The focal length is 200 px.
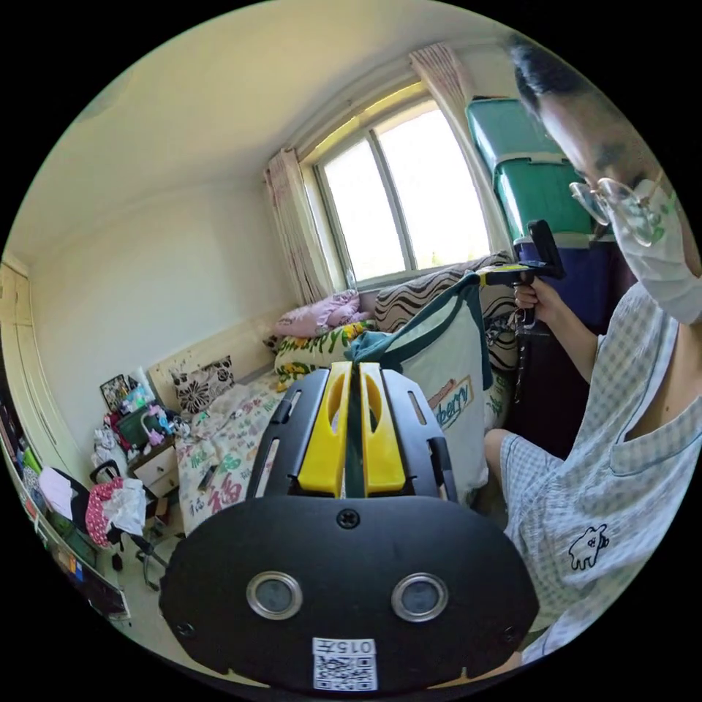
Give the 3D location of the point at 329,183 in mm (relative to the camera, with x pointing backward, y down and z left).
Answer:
(-1853, -2022, 283)

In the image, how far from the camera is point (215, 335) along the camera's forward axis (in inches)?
82.12

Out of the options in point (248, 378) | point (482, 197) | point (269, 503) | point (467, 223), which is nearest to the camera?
point (269, 503)

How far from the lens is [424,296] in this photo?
4.425 ft

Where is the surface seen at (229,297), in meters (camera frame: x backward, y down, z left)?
(-2.178, -0.755, 1.526)

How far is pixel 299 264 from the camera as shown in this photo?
2.254 metres

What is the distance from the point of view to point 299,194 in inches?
69.16

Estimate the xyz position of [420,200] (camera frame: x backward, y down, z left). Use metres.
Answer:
(-1.448, -1.406, -0.596)

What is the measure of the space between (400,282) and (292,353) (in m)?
1.243

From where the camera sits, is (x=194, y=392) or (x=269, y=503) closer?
(x=269, y=503)

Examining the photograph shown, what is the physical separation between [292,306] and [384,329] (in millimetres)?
1558

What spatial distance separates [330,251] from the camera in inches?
85.55

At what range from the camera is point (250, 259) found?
2288 millimetres

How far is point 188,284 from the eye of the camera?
1.809 m

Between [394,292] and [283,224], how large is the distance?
1680 mm

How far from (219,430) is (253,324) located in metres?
1.395

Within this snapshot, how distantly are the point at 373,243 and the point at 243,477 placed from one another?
228.2cm

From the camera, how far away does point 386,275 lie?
6.569 ft

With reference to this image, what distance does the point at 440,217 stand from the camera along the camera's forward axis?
143.8cm

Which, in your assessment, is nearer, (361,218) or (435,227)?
(435,227)

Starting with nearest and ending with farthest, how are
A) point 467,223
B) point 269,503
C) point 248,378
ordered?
point 269,503
point 467,223
point 248,378

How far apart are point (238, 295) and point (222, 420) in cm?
153.7
